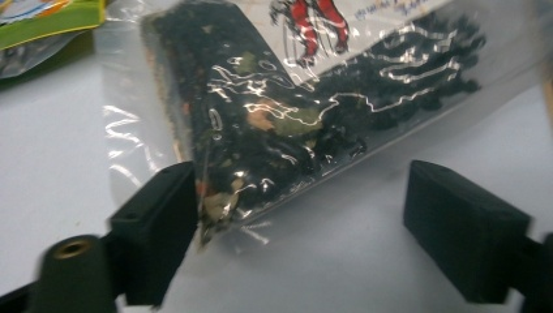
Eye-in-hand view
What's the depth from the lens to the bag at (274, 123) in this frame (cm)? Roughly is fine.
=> 10
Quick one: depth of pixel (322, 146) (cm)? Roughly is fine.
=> 10
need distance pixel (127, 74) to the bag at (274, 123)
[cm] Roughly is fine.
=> 13
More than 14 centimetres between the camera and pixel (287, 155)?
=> nope
